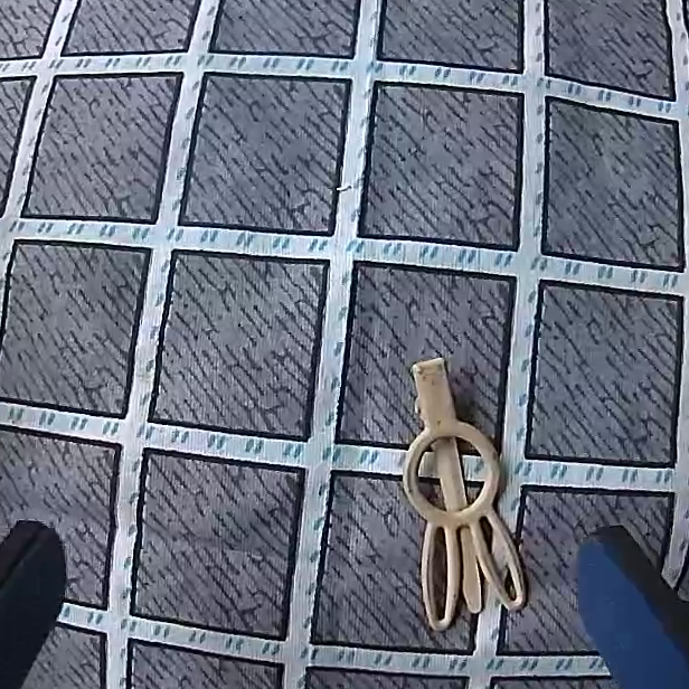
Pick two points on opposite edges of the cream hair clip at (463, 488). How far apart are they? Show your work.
Actual size: about 2.0 cm
Opposite edges: (408, 500), (503, 481)
Size in the image = sqrt((503 - 408)^2 + (500 - 481)^2) = 97 px
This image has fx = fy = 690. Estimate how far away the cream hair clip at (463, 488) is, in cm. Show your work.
Depth = focal length * actual size / size in the image = 690 * 2.0 / 97 = 14.2 cm
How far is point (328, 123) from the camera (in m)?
0.149
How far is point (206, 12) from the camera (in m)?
0.155
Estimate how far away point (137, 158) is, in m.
0.151
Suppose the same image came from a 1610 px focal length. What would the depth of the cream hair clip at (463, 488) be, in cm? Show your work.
Depth = focal length * actual size / size in the image = 1610 * 2.0 / 97 = 33.2 cm
